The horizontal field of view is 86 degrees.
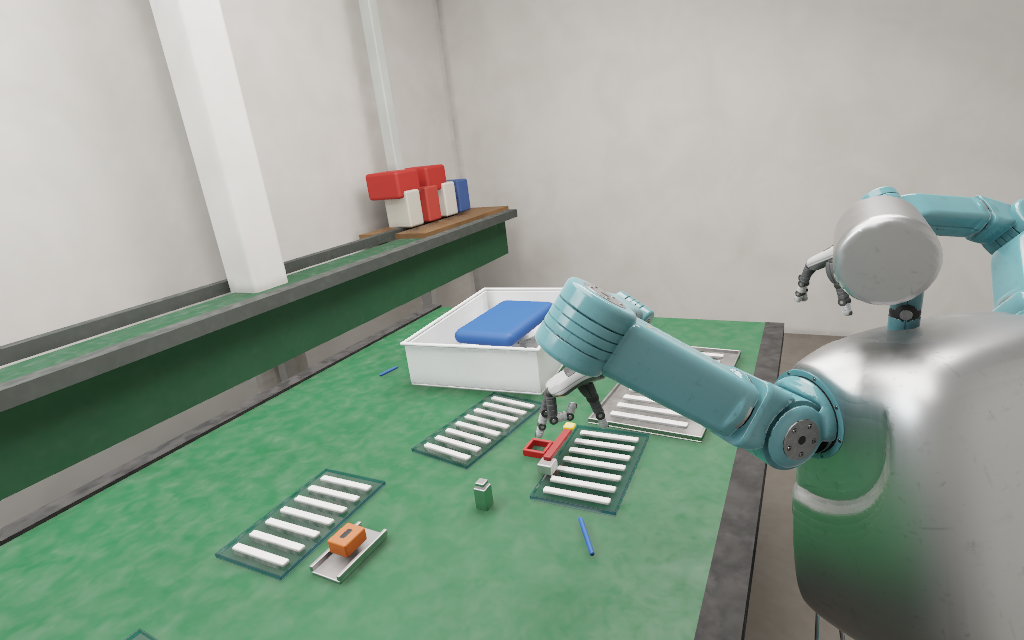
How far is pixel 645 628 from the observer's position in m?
0.811

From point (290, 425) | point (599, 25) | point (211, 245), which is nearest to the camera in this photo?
point (290, 425)

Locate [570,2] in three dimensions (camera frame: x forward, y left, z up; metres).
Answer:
(3.665, -0.390, 2.116)

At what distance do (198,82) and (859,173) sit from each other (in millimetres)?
3436

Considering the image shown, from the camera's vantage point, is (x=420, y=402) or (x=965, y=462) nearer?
(x=965, y=462)

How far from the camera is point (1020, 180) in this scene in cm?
292.9

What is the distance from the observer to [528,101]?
401.8 cm

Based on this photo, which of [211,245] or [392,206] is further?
[392,206]

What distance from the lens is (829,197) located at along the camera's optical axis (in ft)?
10.999

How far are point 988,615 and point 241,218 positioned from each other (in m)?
2.415

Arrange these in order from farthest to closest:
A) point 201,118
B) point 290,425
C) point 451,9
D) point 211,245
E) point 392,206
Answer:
point 451,9
point 392,206
point 211,245
point 201,118
point 290,425

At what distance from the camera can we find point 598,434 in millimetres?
1319

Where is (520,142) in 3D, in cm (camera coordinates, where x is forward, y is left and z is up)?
(415.0, -6.4, 134.0)

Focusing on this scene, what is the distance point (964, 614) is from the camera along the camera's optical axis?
597mm

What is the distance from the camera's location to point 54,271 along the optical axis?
2093 millimetres

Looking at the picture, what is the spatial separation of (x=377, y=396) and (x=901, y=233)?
140.0cm

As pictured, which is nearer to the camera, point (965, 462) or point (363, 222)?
point (965, 462)

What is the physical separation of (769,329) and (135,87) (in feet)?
8.828

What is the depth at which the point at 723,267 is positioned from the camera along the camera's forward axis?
377.1 centimetres

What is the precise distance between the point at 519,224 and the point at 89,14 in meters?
2.844

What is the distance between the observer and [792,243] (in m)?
3.528

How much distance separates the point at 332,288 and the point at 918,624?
222.7 centimetres

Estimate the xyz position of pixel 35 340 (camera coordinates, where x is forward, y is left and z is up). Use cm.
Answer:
(179.2, 155.3, -6.7)
